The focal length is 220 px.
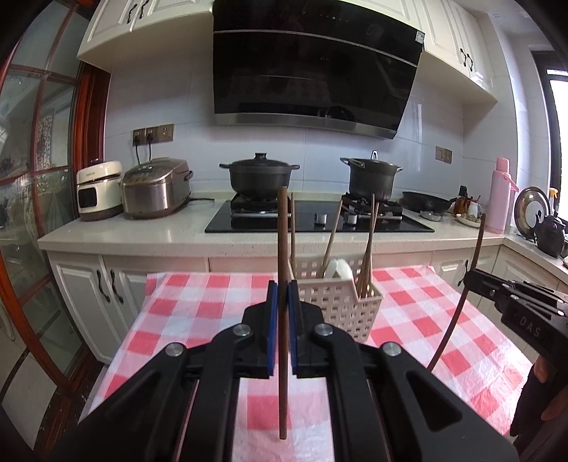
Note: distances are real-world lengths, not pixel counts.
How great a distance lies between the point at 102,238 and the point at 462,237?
4.198 ft

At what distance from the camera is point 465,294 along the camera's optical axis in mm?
145

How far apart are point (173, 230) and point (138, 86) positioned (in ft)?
3.119

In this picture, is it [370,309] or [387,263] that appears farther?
[387,263]

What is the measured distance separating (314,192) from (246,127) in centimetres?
48.6

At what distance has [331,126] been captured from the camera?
944mm

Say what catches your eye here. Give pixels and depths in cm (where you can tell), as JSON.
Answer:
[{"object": "brown chopstick", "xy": [283, 248]}, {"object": "checked tablecloth", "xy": [199, 302], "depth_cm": 44.8}, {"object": "white perforated utensil basket", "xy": [337, 302], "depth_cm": 29.8}, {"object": "gas hob", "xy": [319, 220], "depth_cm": 66.9}, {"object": "pink flask", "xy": [501, 195]}, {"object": "white counter", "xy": [141, 234], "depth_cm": 57.0}]

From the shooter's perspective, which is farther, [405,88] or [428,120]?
[428,120]

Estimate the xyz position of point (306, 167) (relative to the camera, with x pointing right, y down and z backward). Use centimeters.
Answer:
(12.2, -34.2, -108.9)

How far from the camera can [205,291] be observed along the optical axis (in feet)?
1.610

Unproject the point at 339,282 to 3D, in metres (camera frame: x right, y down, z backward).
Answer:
(0.076, 0.066, -0.286)

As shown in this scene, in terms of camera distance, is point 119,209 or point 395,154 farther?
point 395,154

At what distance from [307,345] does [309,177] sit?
1.098 m

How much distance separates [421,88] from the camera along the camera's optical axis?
3.153 ft

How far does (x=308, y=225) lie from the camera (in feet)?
2.249

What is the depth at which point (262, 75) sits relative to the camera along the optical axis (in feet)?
2.391

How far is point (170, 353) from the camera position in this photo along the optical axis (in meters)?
0.059

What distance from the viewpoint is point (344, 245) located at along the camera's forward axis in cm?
57.0
